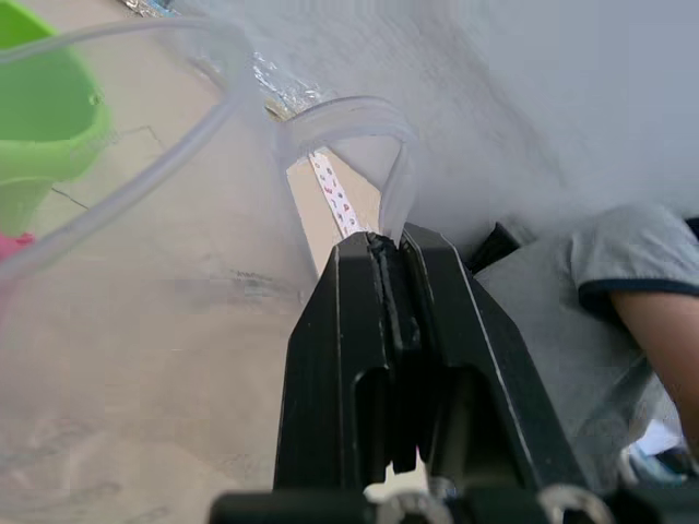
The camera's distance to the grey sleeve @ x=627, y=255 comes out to 55 cm.
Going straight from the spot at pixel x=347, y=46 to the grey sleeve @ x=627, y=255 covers 46 cm.
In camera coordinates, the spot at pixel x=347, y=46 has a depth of 58 cm.
